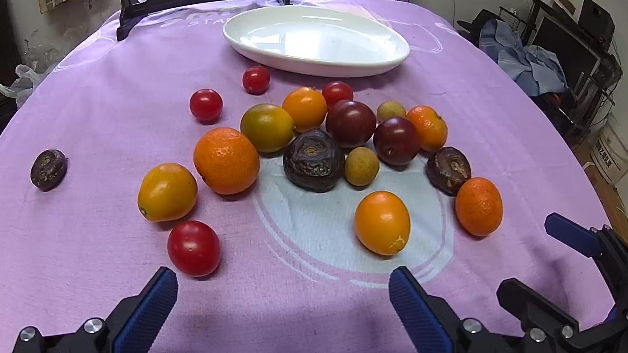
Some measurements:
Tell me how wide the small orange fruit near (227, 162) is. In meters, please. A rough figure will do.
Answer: 0.04 m
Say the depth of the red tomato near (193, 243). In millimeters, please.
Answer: 136 mm
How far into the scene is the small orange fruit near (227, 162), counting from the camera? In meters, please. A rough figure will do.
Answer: 0.16 m
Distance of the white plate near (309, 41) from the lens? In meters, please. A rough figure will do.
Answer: 0.34 m
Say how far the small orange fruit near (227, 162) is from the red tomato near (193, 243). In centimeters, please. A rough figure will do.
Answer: 5 cm
